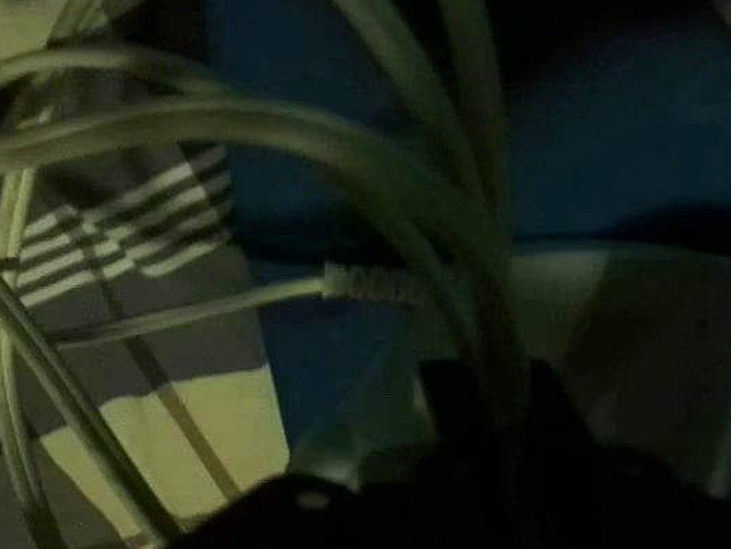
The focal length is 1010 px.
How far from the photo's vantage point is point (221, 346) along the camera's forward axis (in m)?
0.445

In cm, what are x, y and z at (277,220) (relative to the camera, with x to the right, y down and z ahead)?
(-3.5, -2.1, 39.7)

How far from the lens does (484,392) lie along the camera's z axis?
0.154 meters

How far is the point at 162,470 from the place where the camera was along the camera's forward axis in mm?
493

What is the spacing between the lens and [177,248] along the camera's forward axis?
16.47 inches

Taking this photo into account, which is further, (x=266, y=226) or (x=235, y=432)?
(x=235, y=432)

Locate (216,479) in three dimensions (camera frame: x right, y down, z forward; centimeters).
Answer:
(-7.3, 10.0, 48.9)

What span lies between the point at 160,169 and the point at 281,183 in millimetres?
52

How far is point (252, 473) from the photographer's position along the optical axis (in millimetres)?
482

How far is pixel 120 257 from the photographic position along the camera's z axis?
430mm

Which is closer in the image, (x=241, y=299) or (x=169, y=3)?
(x=169, y=3)

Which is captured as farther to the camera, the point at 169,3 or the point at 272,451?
the point at 272,451

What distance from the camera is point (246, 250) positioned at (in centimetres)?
41.1

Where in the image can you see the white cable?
(192, 118)

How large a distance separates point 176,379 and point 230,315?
0.050 m

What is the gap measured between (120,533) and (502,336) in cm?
41.5

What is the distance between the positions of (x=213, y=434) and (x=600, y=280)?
0.208 metres

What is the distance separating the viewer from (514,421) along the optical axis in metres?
0.156
